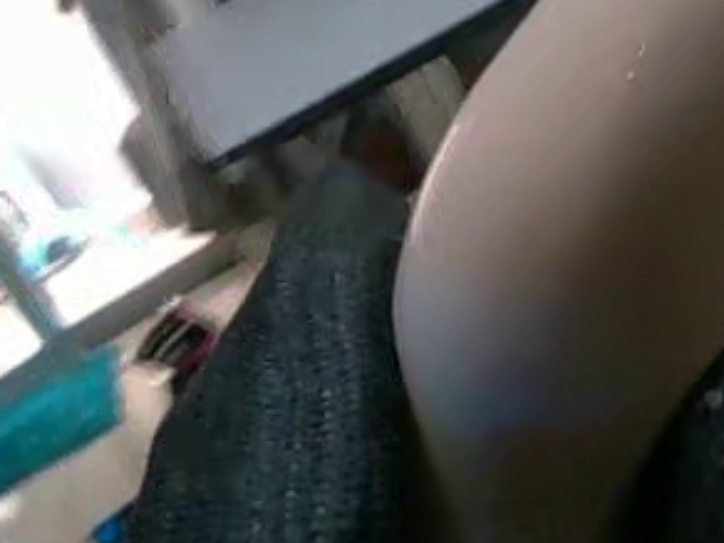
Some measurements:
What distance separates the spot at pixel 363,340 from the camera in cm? 6.2 cm
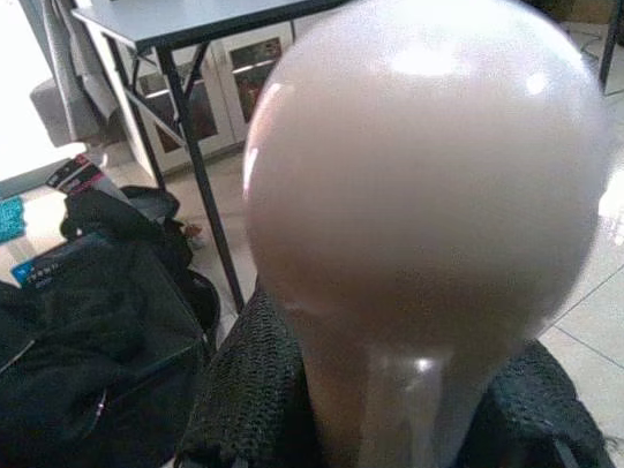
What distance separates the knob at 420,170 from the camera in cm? 5.0 cm
